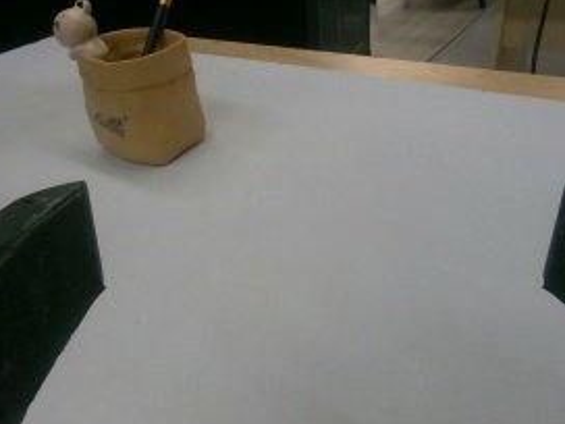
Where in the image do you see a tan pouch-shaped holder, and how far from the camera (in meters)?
[142, 94], 0.292 meters

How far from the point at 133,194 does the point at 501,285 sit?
224 millimetres

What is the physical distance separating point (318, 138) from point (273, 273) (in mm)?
139

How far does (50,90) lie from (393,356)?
45.5cm

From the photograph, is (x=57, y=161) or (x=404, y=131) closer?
(x=404, y=131)

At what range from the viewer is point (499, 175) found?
0.884ft

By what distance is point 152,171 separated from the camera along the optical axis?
12.57 inches

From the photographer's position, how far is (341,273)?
0.221 metres

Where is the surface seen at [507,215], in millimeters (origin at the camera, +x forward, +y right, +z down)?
(240, 121, 2)

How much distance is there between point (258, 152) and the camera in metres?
0.325

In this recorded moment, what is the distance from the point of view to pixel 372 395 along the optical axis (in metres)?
0.168

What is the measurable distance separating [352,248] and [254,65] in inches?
11.85

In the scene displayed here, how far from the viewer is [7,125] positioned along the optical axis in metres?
0.414

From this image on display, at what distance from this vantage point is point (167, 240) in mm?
257

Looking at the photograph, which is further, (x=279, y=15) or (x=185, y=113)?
(x=279, y=15)

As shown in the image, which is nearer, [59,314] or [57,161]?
[59,314]

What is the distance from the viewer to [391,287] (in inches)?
8.25

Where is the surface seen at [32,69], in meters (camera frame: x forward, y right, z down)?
(0.544, -0.301, -0.171)
